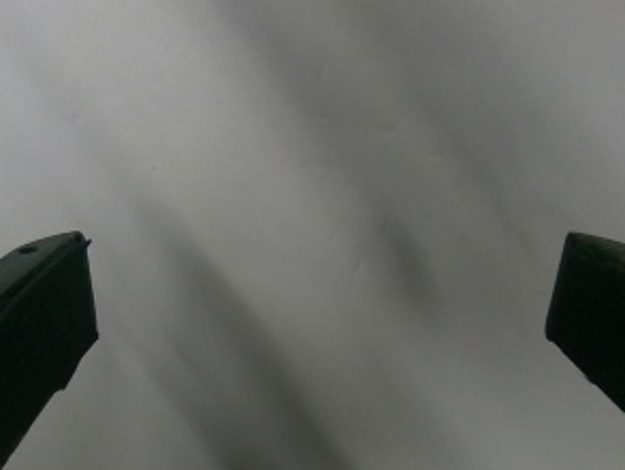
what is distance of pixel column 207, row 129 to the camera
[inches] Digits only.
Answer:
4.5
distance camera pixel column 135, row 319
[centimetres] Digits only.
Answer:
11.6
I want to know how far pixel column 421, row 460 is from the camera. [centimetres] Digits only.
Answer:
12.7
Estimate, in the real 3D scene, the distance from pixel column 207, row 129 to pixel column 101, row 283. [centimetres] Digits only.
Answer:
4.8
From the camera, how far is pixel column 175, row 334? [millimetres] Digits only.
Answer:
118
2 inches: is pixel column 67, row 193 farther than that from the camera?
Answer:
Yes
